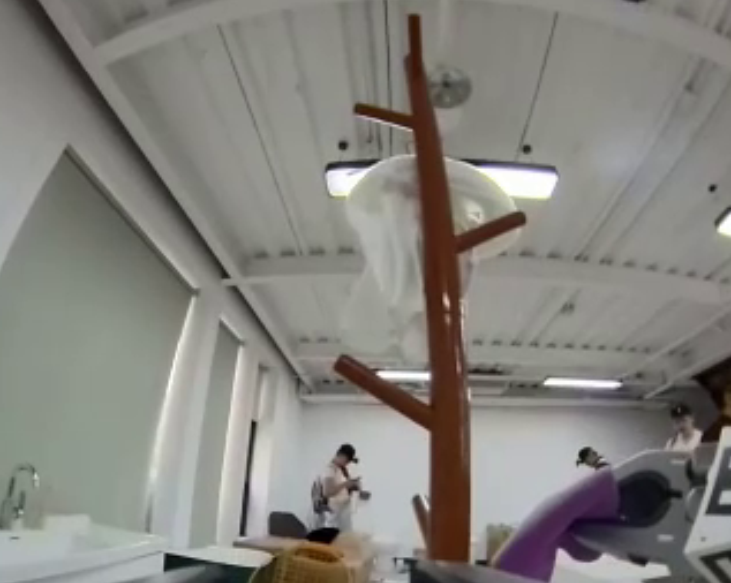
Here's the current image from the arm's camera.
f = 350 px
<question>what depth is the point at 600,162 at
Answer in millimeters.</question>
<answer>About 1943 mm</answer>
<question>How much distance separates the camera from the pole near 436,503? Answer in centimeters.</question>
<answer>About 21.7 cm</answer>
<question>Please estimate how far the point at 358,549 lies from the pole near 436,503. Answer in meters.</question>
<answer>About 3.018 m</answer>
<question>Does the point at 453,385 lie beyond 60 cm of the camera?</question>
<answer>Nope</answer>
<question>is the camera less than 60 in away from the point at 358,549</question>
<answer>Nope</answer>
